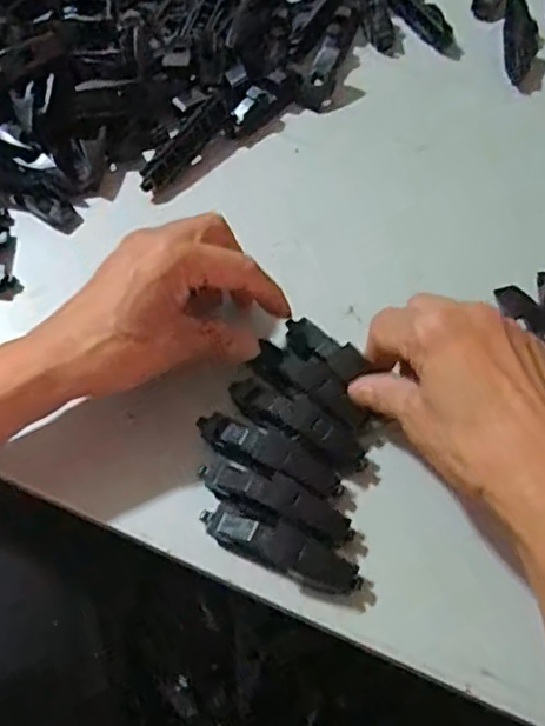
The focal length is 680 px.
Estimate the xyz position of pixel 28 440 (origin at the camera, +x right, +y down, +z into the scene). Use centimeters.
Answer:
(-13.2, 4.2, 36.3)

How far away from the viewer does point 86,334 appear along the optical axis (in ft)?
1.013

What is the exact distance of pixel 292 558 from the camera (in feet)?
1.017

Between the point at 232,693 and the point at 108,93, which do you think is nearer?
the point at 108,93

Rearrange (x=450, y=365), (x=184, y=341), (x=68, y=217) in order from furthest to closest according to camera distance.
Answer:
(x=68, y=217) > (x=184, y=341) > (x=450, y=365)

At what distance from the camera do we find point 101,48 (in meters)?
0.449

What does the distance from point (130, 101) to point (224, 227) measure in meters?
0.139

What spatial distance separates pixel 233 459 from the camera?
13.49 inches

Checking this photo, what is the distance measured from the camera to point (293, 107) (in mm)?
473

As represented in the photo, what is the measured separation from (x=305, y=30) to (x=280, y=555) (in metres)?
0.371

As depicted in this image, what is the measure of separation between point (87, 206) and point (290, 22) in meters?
0.200

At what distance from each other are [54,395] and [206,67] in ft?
0.871

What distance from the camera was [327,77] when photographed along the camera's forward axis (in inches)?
18.71

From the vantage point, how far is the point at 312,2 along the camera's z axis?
50.0cm

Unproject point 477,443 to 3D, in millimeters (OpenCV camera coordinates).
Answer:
(83, 33, 275)

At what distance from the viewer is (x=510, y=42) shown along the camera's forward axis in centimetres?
50.5

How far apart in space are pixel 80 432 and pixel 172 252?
11.6 centimetres

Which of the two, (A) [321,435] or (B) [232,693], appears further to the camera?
(B) [232,693]

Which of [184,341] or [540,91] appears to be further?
[540,91]

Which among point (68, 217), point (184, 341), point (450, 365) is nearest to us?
point (450, 365)

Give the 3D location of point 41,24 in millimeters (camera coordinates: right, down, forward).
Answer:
(-151, -221, 448)

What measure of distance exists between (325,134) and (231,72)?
0.075 m

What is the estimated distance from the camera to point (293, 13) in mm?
493
